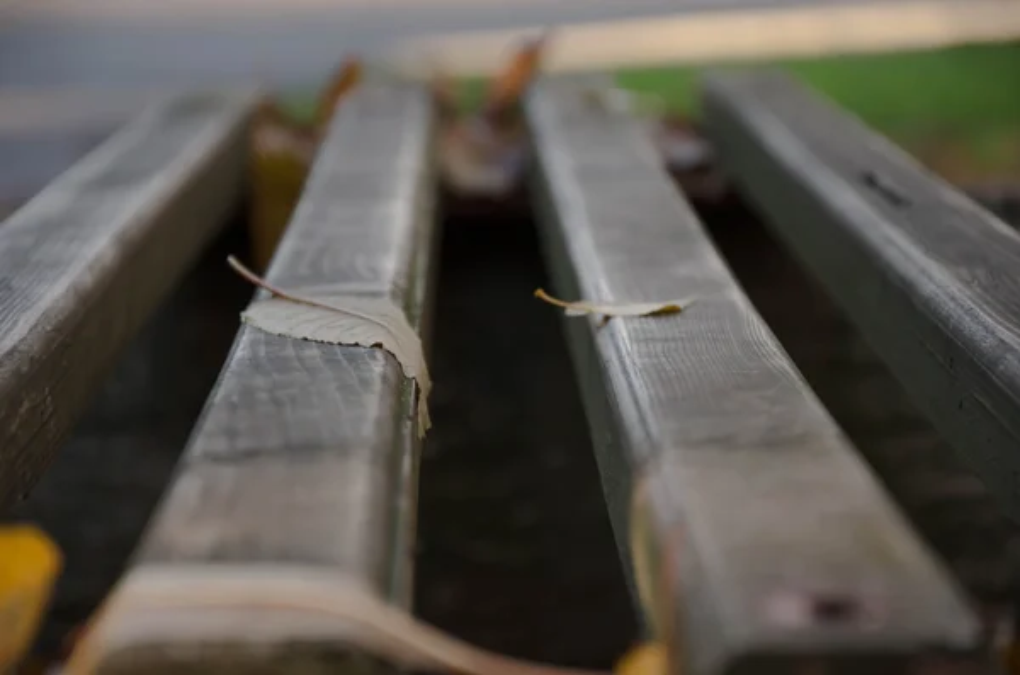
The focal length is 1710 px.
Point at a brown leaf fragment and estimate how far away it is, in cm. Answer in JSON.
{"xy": [614, 306], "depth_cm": 53.3}
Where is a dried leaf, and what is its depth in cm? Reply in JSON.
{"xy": [344, 328], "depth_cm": 51.3}
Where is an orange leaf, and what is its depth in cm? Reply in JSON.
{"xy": [515, 77], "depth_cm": 92.2}
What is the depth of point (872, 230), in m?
0.615
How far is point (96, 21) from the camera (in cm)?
126.9
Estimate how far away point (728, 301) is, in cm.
53.7
